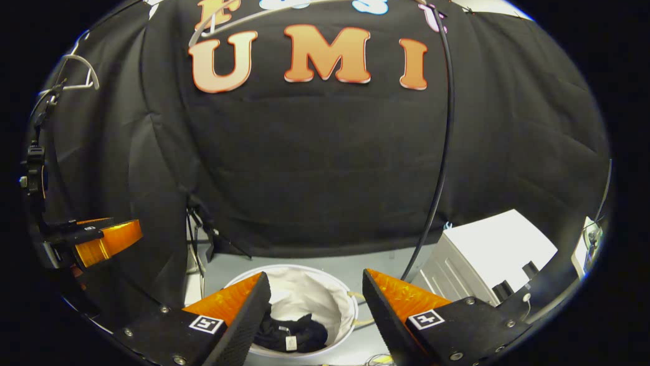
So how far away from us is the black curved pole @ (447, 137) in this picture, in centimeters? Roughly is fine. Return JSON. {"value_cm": 44}
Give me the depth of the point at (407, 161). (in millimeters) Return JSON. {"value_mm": 987}
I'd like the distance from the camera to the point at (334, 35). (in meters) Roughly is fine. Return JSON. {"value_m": 0.67}
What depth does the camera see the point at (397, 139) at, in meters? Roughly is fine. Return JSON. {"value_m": 0.93}
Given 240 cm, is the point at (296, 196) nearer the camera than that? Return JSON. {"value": true}
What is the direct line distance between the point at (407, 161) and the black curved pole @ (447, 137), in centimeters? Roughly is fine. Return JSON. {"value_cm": 56}
